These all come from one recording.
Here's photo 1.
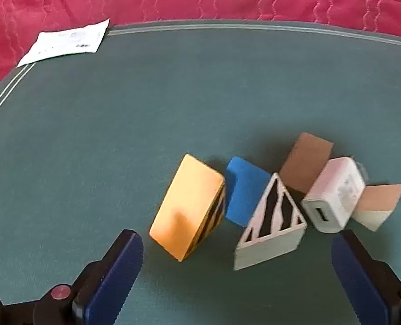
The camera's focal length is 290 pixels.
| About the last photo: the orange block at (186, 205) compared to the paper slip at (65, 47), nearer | The orange block. |
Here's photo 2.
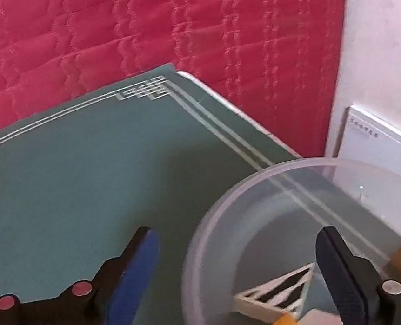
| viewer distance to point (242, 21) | 0.51 m. |
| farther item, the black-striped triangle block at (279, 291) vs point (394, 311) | The black-striped triangle block at (279, 291). |
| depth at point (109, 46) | 0.42 m. |
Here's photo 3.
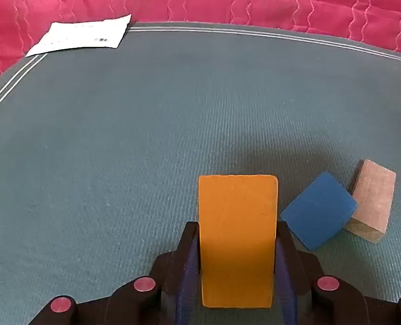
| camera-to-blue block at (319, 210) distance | 0.15 m. |
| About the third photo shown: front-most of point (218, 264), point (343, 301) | Point (343, 301). |
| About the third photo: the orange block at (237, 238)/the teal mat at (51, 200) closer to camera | The orange block. |
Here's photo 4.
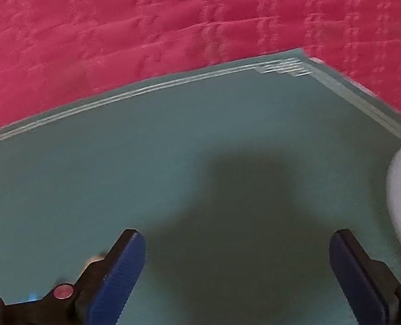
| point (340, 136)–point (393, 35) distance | 0.46 m. |
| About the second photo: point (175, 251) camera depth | 0.22 m. |
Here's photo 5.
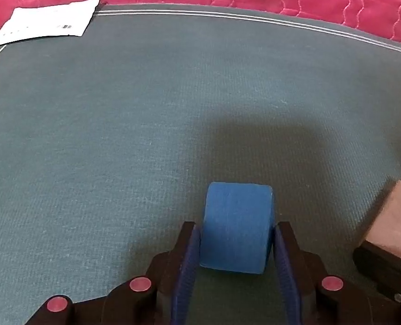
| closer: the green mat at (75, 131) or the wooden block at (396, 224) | The wooden block. |
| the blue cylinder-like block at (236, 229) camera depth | 0.12 m. |
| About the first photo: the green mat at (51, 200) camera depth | 0.20 m. |
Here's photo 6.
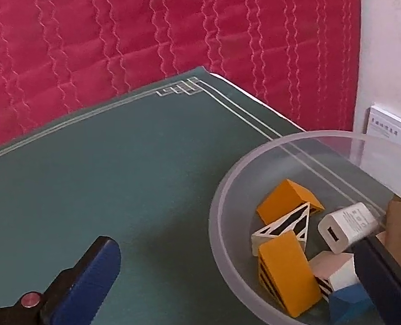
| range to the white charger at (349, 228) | 0.19 m. |
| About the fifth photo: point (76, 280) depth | 0.12 m. |
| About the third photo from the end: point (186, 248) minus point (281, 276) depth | 0.03 m. |
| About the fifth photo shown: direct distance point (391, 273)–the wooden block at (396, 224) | 0.04 m. |
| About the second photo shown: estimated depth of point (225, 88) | 0.56 m. |
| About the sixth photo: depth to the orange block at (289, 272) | 0.18 m. |
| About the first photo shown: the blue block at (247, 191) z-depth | 0.18 m. |
